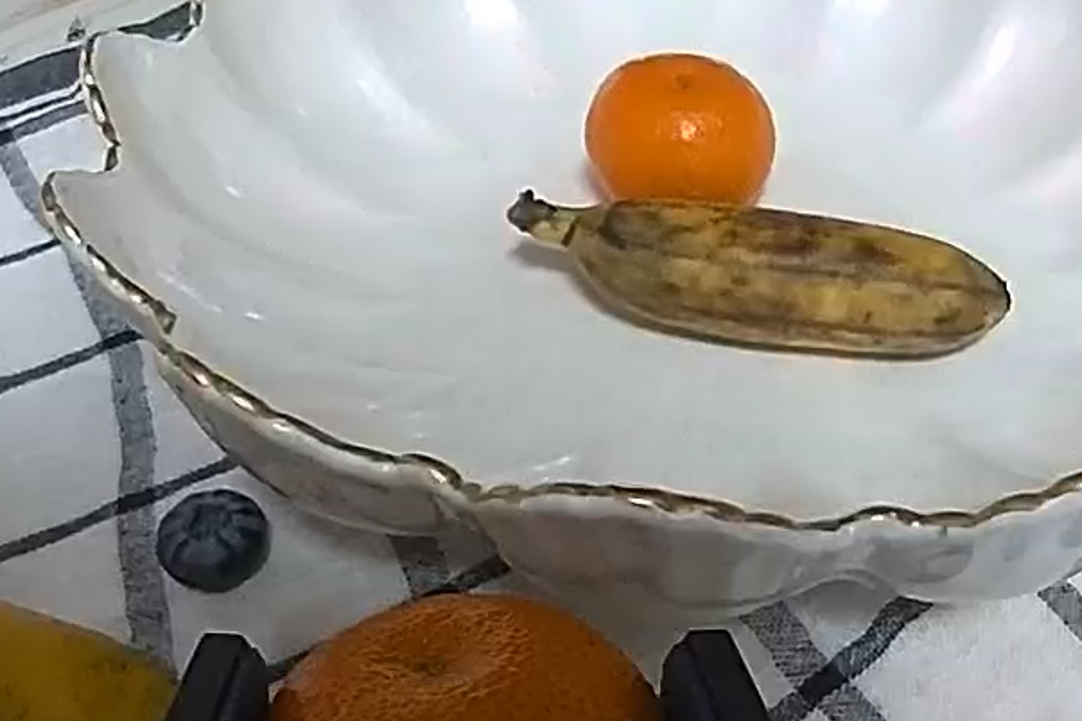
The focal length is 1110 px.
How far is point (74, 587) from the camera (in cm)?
21.5
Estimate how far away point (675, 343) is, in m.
0.238
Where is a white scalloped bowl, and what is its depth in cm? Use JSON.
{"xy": [1075, 70], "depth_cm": 26.7}
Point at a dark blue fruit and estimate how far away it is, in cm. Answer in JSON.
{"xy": [218, 537], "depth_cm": 20.6}
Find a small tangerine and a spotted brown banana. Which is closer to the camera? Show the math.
Small tangerine: at (680, 130), depth ≈ 25.0 cm
Spotted brown banana: at (788, 273), depth ≈ 21.6 cm
Comparison: 21.6 < 25.0
Closer: spotted brown banana
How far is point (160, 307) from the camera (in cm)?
18.0
